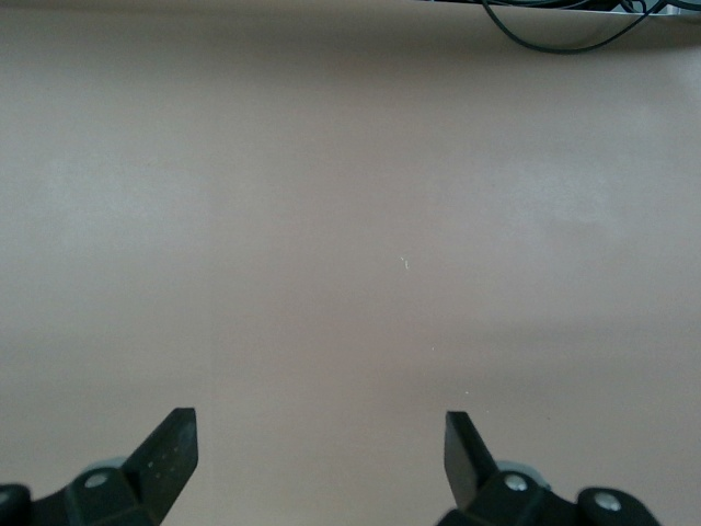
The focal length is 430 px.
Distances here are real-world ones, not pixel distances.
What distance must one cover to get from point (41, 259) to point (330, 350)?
15.54 inches

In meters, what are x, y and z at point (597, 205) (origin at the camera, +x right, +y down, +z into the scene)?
(0.343, -0.083, 0.592)

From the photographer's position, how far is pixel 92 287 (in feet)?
1.805

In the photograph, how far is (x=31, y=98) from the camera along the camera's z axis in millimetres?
537

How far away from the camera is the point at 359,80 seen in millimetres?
564

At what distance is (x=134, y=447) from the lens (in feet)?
1.838

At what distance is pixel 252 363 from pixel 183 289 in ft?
0.438

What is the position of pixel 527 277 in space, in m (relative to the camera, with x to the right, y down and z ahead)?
(0.243, 0.018, 0.589)

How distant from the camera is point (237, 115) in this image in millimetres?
555

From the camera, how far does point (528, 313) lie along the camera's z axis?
1.939ft

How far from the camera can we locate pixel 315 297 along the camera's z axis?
0.571 m

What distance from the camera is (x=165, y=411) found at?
562 mm

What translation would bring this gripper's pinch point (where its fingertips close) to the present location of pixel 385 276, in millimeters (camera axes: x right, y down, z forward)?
(54, -44, 412)

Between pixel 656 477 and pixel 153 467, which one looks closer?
pixel 153 467

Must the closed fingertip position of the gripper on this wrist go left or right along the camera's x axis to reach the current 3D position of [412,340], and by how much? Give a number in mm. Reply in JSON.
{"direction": "right", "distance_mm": 92}

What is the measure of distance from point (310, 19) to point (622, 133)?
1.503 ft

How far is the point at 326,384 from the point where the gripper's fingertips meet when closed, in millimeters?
425

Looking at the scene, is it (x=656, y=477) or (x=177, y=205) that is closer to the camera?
(x=177, y=205)

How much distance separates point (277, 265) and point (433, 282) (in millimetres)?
212

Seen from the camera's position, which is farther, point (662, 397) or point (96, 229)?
point (662, 397)

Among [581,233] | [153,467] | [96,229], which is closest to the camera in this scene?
[153,467]

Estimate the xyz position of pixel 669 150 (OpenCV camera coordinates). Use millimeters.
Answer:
(449, -162, 595)

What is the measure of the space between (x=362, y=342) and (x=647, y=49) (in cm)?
57.0

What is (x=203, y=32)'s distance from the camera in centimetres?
54.7

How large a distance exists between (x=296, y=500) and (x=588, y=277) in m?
0.511

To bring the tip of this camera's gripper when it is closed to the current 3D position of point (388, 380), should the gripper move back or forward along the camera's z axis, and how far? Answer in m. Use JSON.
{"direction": "forward", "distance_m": 0.417}

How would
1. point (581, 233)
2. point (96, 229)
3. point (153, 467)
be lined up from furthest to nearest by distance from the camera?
point (581, 233) → point (96, 229) → point (153, 467)
